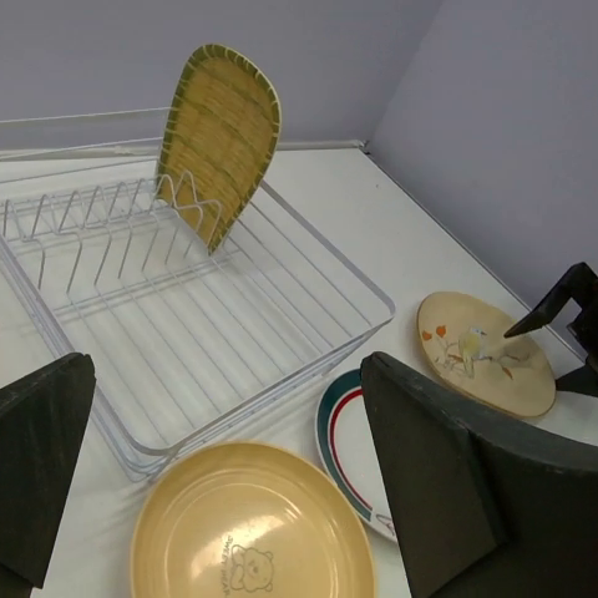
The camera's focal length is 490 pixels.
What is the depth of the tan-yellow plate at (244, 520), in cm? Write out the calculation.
Actual size ≈ 18.8 cm
Edges: (138, 520), (358, 520)
Size in pixels = 358 - 138 = 220 px
Depth = focal length * actual size / size in pixels = 490 * 18.8 / 220 = 41.9 cm
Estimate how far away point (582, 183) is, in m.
0.735
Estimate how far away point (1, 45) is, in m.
0.577
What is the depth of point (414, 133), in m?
0.959
